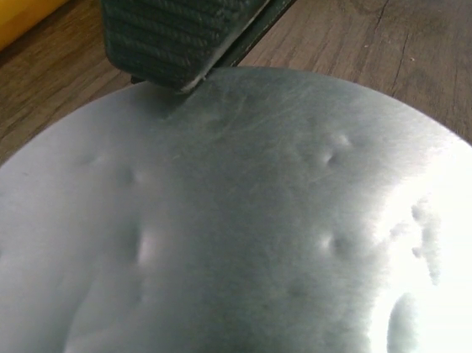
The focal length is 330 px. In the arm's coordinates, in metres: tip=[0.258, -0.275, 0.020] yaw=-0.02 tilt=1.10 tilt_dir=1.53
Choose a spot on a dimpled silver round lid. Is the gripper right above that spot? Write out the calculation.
Dimpled silver round lid: pixel (277, 232)
Going straight down, the gripper lands at: (242, 317)
Offset right in the picture ≈ 0.002 m
Offset up in the picture ≈ -0.008 m (measured parallel to the ground, though from here the point appears above the landing spot)
Picture right, in the arm's axes = (cos(yaw), sin(yaw)) = (cos(-0.02), sin(-0.02)) = (1.000, -0.020)
Picture up, in the arm's axes = (-sin(yaw), cos(yaw)) = (0.020, 1.000)
Move = offset right × picture right + offset up × picture up = 0.002 × (1.000, -0.020) + (-0.008) × (0.020, 1.000) = (0.002, -0.008) m
Goal = tip + move = (0.258, -0.275) + (0.002, -0.008) = (0.260, -0.283) m
Length of the move = √(0.002² + (-0.008)²) = 0.008 m
Lined up (within 0.02 m)? 0.008 < 0.02, so yes
